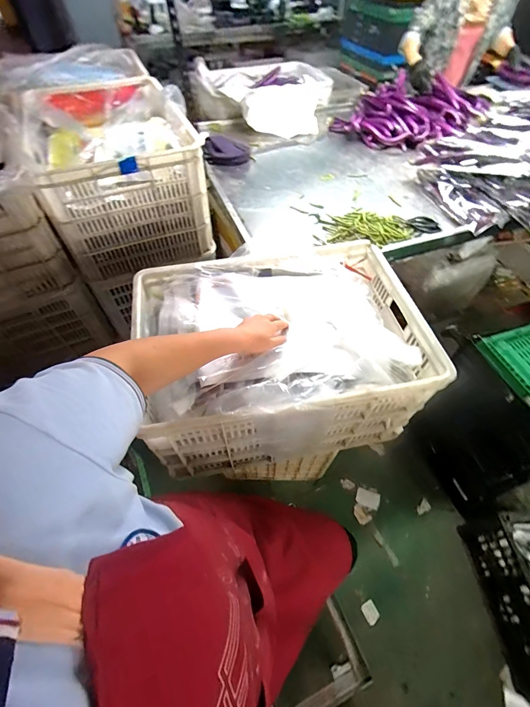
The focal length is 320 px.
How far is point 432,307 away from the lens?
157.8 cm

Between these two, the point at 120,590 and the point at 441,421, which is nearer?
the point at 120,590

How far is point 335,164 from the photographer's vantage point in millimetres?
1256

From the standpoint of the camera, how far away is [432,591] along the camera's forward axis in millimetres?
1134

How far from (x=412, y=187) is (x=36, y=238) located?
121.0cm

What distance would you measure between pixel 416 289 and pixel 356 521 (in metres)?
1.023

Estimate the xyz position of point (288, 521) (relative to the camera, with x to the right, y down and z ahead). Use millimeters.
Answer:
(42, 301, 572)

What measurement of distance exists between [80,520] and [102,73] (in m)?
1.615

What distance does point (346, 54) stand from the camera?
1.886 metres

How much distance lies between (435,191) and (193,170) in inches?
32.92

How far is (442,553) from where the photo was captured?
46.82 inches

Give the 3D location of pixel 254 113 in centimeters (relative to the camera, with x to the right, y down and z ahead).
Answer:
(-4.4, -99.2, 131.9)

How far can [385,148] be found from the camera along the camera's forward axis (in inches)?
50.98

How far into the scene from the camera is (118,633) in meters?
0.179

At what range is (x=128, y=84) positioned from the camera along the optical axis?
1044mm

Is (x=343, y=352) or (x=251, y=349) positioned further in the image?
(x=343, y=352)

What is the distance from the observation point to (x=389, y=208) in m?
1.107

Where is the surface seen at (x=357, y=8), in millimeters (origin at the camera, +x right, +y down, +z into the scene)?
(537, -1994, 1843)

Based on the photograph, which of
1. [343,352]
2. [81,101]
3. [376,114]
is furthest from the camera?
[376,114]

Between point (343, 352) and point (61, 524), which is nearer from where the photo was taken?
point (61, 524)

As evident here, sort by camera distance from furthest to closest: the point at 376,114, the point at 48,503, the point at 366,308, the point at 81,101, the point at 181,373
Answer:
the point at 376,114 → the point at 81,101 → the point at 366,308 → the point at 181,373 → the point at 48,503

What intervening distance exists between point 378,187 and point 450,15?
3.119 feet

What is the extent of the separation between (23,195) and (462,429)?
5.176 ft
